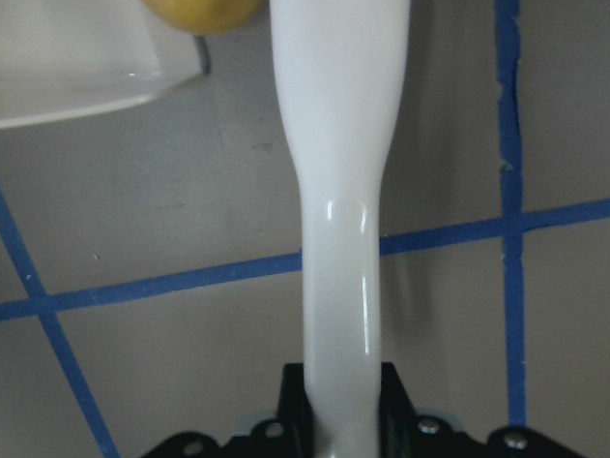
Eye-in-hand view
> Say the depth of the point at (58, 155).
203 millimeters
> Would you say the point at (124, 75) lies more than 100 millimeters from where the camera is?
yes
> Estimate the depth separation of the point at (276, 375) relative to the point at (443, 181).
42 millimeters
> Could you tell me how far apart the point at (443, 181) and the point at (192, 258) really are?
125 millimeters
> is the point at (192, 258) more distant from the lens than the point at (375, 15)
yes
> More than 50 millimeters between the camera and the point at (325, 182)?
yes
